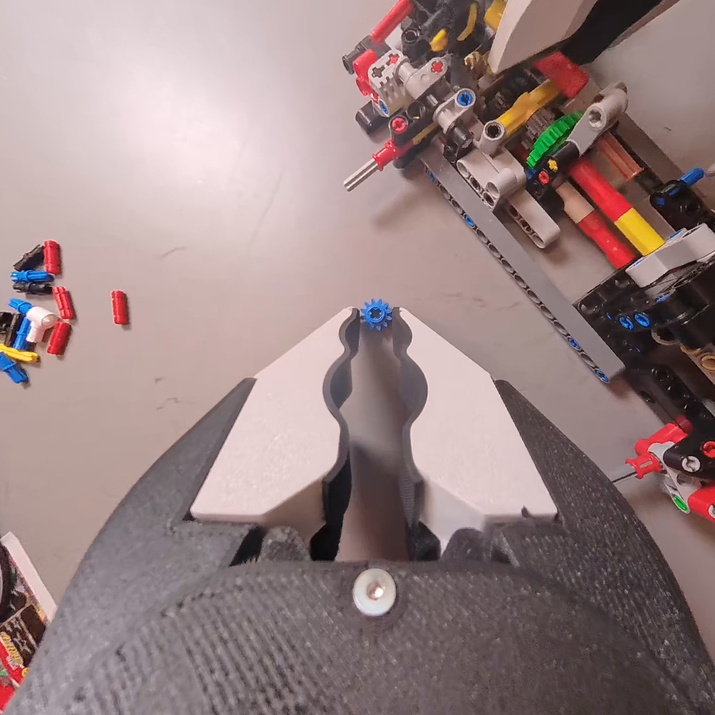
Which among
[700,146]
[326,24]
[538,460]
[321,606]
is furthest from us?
[326,24]

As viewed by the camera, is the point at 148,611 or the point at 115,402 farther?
the point at 115,402

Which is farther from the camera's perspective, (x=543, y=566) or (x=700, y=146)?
(x=700, y=146)

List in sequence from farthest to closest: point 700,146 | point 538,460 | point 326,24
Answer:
point 326,24
point 700,146
point 538,460

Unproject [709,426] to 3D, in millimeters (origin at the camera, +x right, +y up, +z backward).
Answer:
(118, -23, -114)

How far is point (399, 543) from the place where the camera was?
15.2 cm

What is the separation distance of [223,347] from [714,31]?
249 millimetres

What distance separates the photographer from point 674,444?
0.118m

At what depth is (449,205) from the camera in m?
0.153

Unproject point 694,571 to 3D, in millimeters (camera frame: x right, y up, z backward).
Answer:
(130, -82, -134)

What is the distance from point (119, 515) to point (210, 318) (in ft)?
0.372

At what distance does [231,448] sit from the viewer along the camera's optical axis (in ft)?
0.257

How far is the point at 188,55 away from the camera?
17.3 centimetres

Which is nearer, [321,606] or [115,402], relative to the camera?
[321,606]

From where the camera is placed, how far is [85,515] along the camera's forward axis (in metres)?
0.173

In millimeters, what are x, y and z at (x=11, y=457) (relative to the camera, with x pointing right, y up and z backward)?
(-160, -46, -179)

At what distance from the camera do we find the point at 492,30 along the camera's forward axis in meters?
0.118

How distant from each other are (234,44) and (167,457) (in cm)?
19.4

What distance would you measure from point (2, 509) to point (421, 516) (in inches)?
8.19

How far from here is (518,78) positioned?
4.98 inches

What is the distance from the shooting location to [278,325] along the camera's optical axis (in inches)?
6.41

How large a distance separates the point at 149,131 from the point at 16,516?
0.621ft

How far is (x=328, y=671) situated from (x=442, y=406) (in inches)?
2.17
